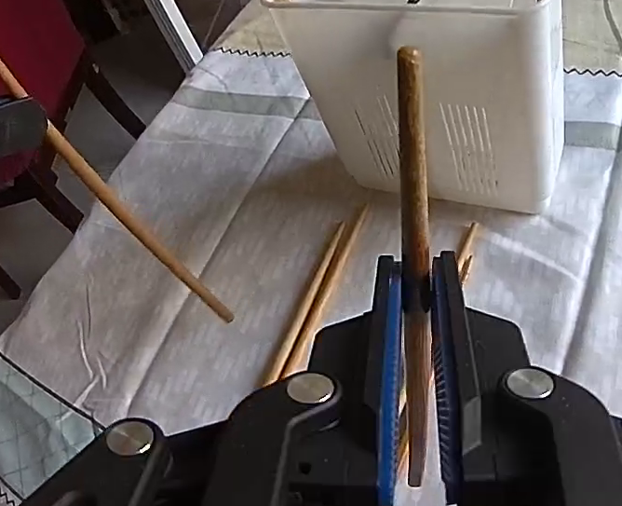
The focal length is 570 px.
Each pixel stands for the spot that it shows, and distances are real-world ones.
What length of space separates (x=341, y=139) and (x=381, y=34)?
0.104 metres

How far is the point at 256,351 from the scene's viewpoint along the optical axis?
35.0 cm

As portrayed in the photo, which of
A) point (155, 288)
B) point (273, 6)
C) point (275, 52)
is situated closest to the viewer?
point (273, 6)

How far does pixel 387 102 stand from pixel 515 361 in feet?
0.725

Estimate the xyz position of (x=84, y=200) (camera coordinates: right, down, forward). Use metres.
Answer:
(-0.691, -0.131, 1.648)

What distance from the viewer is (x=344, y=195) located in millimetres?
388

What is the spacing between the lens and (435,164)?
32.3 cm

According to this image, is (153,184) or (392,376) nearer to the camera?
(392,376)

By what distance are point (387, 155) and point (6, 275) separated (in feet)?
4.886

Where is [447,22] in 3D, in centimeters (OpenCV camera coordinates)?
(5.6, -9.6, 22.2)

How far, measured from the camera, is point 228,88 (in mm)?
497

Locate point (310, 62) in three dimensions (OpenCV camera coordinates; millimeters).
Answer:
(-2, -99, 289)

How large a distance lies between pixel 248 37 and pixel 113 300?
0.286 meters

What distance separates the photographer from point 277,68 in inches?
19.33

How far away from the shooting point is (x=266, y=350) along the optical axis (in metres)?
0.347

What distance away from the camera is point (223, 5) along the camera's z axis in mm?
1200

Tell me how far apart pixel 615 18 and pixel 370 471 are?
44.4cm

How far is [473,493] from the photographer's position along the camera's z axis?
0.244 feet

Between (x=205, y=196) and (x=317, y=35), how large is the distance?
0.648 ft

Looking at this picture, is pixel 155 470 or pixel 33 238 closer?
pixel 155 470

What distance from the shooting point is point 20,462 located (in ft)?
1.185

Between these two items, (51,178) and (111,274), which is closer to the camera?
(111,274)

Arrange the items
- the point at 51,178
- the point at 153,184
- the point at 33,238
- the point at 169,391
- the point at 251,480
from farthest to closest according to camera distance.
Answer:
the point at 33,238 > the point at 51,178 > the point at 153,184 > the point at 169,391 > the point at 251,480
